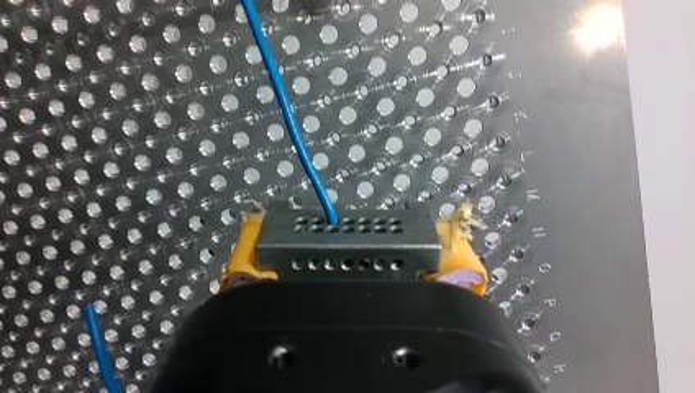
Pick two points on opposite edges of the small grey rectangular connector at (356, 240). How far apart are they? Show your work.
Physical size: about 4.3 cm
Opposite edges: (257, 242), (438, 240)
Size in pixels = sqrt((438 - 257)^2 + (242 - 240)^2) = 181 px
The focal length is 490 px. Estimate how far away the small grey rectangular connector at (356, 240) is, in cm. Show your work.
Depth = focal length * physical size / size in pixels = 490 * 4.3 / 181 = 11.6 cm
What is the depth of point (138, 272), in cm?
29.8
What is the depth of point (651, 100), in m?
0.23
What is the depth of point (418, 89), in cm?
24.5
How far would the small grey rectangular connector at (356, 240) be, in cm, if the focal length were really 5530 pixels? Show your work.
Depth = focal length * physical size / size in pixels = 5530 * 4.3 / 181 = 131.4 cm
